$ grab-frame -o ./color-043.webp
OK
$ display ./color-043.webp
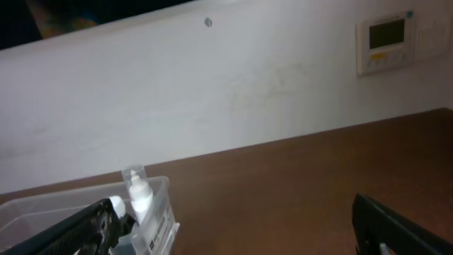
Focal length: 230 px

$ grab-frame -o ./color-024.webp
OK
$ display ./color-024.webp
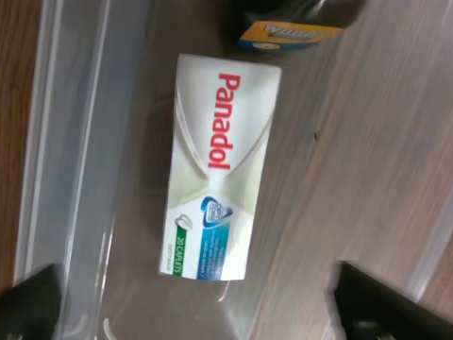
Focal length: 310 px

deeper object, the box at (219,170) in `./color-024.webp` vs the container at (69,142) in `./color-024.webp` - The container
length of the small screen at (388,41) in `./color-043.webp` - 8 centimeters
